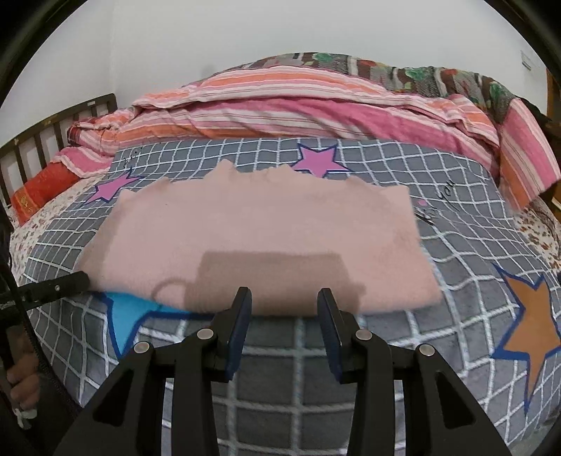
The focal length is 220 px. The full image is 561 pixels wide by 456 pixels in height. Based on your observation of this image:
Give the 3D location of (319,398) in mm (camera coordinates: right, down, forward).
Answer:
(22, 99, 107)

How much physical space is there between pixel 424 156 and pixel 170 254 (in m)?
0.460

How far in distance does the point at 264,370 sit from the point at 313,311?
5.2 centimetres

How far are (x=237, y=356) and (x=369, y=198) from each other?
0.202 metres

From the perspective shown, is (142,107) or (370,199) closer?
(370,199)

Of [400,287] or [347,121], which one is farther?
[347,121]

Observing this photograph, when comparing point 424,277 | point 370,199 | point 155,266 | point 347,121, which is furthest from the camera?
point 347,121

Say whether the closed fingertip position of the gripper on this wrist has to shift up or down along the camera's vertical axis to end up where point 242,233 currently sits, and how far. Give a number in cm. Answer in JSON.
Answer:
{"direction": "up", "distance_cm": 4.2}

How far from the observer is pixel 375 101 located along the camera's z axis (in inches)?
14.92

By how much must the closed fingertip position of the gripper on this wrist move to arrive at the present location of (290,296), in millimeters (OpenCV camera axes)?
(3, 1, 11)

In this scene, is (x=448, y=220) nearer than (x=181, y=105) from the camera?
Yes

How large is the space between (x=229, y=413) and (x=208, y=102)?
597 millimetres

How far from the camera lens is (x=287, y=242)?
17.0 centimetres

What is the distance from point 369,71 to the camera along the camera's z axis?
44.1 cm

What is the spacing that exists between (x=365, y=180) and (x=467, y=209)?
0.674ft

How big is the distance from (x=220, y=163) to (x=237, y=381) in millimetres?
335

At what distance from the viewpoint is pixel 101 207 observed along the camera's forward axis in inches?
11.87

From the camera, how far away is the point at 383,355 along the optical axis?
6.4 cm

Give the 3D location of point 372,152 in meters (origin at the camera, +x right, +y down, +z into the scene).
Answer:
(0.178, -0.175, 0.387)

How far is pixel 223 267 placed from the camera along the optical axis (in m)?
0.155

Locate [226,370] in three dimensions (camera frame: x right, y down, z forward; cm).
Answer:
(-2.0, 4.6, 6.4)

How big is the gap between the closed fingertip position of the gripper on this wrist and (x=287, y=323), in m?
0.024

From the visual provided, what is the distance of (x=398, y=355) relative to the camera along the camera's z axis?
0.068 meters

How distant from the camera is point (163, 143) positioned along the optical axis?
463 millimetres

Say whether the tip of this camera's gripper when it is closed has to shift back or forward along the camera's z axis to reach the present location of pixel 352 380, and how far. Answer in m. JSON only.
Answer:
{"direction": "back", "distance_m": 0.064}

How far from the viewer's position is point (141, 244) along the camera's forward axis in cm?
17.5

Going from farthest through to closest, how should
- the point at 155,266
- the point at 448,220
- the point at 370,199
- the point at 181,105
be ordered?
1. the point at 181,105
2. the point at 448,220
3. the point at 370,199
4. the point at 155,266
